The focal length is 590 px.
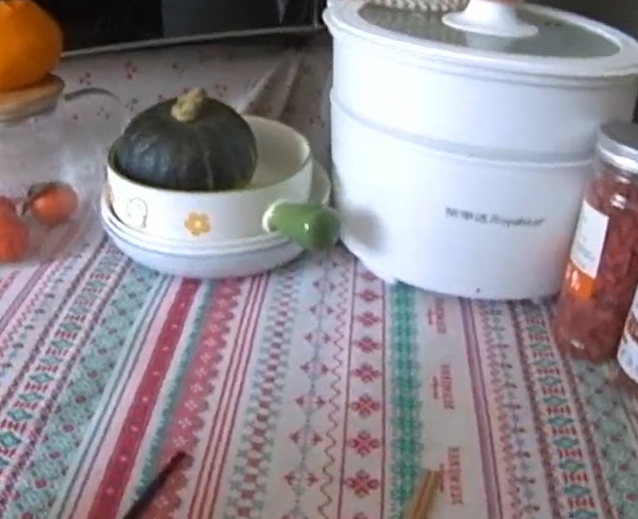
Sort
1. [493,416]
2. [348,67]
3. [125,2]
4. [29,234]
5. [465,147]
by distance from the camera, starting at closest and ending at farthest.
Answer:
[493,416]
[465,147]
[348,67]
[29,234]
[125,2]

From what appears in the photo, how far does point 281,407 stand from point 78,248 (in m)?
0.240

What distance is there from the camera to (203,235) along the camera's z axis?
0.476m

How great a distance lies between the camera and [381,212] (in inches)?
19.26

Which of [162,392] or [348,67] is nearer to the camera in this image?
[162,392]

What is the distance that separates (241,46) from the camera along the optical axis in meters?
0.721

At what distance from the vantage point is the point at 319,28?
0.711m

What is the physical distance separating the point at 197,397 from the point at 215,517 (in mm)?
91

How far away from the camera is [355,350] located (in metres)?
0.451

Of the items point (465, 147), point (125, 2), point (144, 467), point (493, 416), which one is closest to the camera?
point (144, 467)

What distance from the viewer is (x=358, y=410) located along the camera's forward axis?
400mm

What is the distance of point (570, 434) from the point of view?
39.1 centimetres

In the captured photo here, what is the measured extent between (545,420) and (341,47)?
279mm

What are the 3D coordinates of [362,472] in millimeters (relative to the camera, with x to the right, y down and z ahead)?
(24, 111, 360)

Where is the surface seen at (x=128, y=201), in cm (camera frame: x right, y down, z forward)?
(-13.2, -4.1, 48.2)

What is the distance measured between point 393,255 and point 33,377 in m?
0.255

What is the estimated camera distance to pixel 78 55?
62.0 centimetres

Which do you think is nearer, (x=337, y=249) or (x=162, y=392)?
(x=162, y=392)

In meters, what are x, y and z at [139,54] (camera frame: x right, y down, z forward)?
(-0.177, -0.207, 0.676)

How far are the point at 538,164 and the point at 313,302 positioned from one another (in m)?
0.180

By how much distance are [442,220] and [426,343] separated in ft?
0.266

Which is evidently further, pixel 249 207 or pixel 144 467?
pixel 249 207

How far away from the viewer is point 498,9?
1.547 ft
